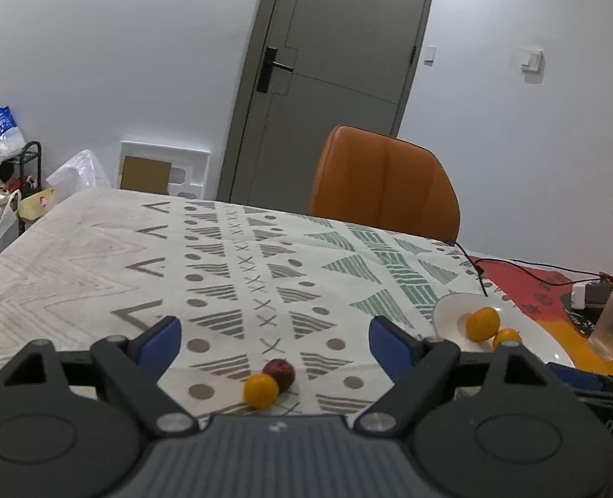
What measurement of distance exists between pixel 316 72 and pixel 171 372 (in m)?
1.667

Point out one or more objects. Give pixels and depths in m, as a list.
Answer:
- red fruit (280, 374): 0.243 m
- small orange (261, 390): 0.222 m

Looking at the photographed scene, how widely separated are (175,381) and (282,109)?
5.276 feet

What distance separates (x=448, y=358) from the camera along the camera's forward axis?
3.49 inches

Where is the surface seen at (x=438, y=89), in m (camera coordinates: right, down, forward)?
(0.660, -0.769, 1.483)

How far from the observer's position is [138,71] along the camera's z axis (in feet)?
4.462

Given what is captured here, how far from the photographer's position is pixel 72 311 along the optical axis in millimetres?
239

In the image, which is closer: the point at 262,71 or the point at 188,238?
the point at 188,238

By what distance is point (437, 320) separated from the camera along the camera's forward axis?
33.3 centimetres

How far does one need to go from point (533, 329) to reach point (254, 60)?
5.221ft

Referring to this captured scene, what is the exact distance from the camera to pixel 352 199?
0.838 meters

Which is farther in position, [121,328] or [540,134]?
[540,134]

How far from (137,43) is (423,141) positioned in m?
1.486

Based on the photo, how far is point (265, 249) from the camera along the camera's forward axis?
0.440m

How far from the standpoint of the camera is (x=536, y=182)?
0.958 meters

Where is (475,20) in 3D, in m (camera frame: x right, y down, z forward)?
(0.797, -1.017, 1.184)

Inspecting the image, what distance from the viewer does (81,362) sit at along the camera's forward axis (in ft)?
0.262
